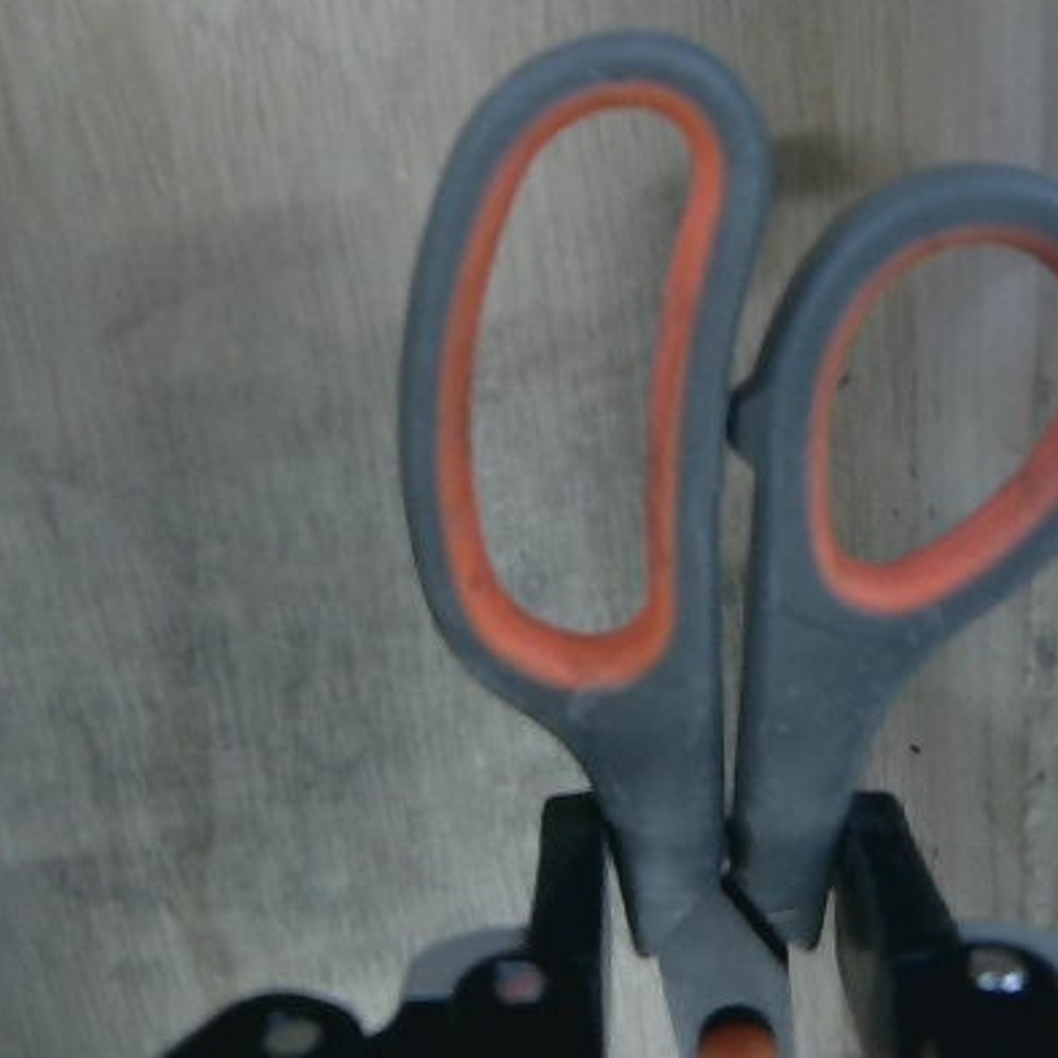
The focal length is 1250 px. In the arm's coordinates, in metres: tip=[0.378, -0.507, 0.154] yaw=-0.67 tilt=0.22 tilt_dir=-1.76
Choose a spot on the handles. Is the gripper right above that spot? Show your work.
Handles: pixel (792, 547)
Spot straight below the gripper: (720, 866)
Gap right in the picture ≈ 0.006 m
Gap up in the picture ≈ 0.050 m
Picture right, in the arm's axes = (cos(yaw), sin(yaw)) = (cos(-0.67), sin(-0.67)) = (0.784, -0.621)
Picture up, in the arm's axes = (-sin(yaw), cos(yaw)) = (0.621, 0.784)
Move = gap right × picture right + gap up × picture up = 0.006 × (0.784, -0.621) + 0.050 × (0.621, 0.784) = (0.036, 0.035) m
Goal = tip + move = (0.378, -0.507) + (0.036, 0.035) = (0.414, -0.472) m
Distance to move = √(0.036² + 0.035²) = 0.050 m
Lined up (within 0.02 m)? 0.050 ≥ 0.02, so no
